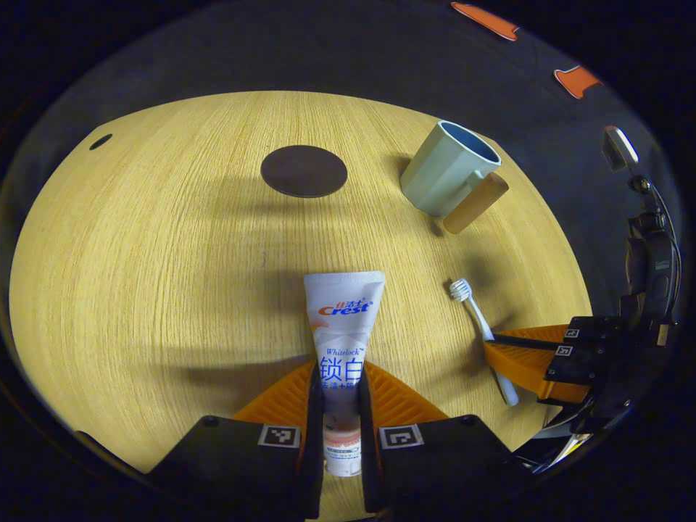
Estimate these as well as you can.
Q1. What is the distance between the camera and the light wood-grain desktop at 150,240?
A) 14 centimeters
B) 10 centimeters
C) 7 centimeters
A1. A) 14 centimeters

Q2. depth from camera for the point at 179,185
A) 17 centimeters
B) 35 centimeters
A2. A) 17 centimeters

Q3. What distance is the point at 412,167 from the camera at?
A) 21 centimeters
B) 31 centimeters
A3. A) 21 centimeters

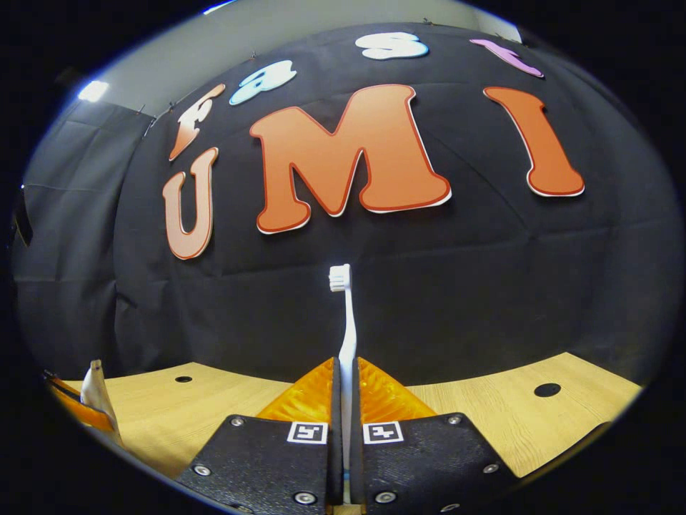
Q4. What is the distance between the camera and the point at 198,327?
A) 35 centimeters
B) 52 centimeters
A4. B) 52 centimeters

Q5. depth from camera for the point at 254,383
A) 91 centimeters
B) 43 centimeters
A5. B) 43 centimeters

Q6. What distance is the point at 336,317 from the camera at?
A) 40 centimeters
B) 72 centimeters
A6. A) 40 centimeters

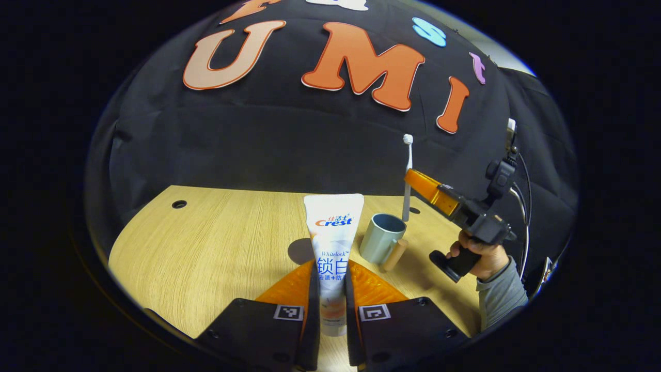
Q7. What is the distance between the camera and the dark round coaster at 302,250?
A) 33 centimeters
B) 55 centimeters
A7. A) 33 centimeters

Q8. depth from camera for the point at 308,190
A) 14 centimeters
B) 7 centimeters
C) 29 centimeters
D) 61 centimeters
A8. D) 61 centimeters

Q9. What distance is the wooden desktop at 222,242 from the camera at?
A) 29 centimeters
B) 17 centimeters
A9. A) 29 centimeters

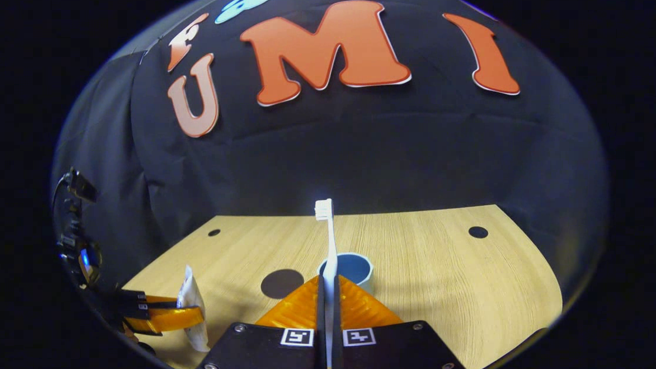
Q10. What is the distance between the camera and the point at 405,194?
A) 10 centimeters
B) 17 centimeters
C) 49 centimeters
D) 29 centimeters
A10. C) 49 centimeters

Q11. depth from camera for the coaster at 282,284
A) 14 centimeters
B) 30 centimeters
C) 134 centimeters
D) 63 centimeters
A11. B) 30 centimeters

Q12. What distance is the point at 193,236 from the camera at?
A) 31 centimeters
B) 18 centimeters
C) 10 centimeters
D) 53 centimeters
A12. D) 53 centimeters

